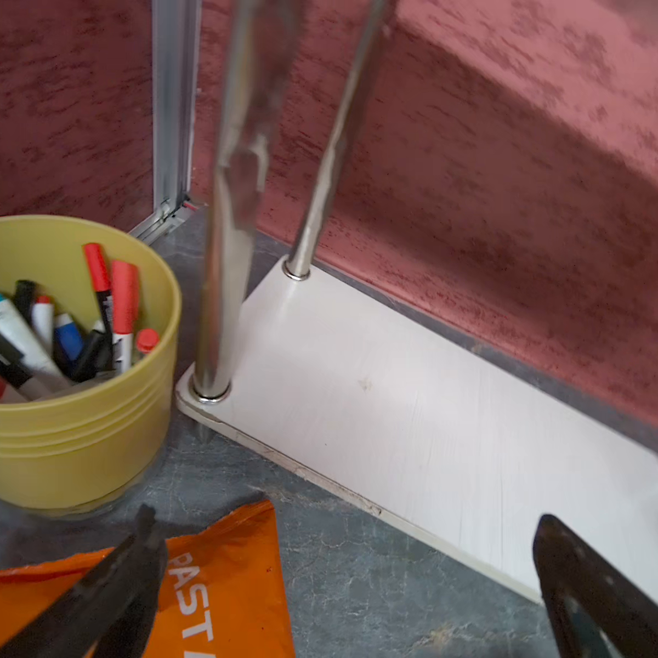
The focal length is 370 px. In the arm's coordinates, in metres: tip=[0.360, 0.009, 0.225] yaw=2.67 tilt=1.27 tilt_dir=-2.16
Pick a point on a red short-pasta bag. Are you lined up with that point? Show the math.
Red short-pasta bag: pixel (223, 601)
Spot straight below the gripper: (239, 638)
Gap right in the picture ≈ -0.011 m
Gap up in the picture ≈ 0.016 m
Picture right, in the arm's axes = (cos(yaw), sin(yaw)) = (cos(2.67), sin(2.67)) = (-0.891, 0.454)
Picture up, in the arm's axes = (-sin(yaw), cos(yaw)) = (-0.454, -0.891)
Move = gap right * picture right + gap up * picture up = -0.011 * (-0.891, 0.454) + 0.016 * (-0.454, -0.891) = (0.003, -0.019) m
Target = tip + move = (0.360, 0.009) + (0.003, -0.019) = (0.363, -0.010) m
Distance to move = sqrt(0.003^2 + (-0.019)^2) = 0.019 m
Lined up (within 0.02 m)? 0.019 < 0.02, so yes
